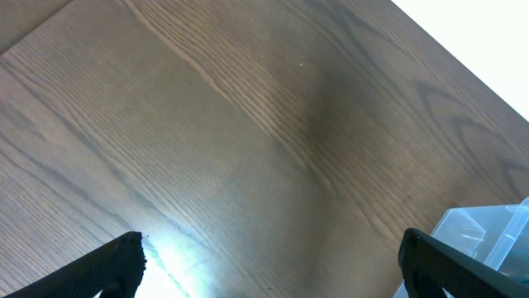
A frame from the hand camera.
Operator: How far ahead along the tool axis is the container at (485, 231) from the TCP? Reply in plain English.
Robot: The gripper's remaining advance to be level with the container at (485, 231) is 20.5 centimetres.
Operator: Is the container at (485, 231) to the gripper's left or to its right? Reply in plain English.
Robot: Relative to the end effector, the container at (485, 231) falls on the right.
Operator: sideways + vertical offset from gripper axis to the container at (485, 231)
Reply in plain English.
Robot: To line the gripper up with the container at (485, 231) in its own frame, it should move 29.9 centimetres to the right and 18.6 centimetres down.
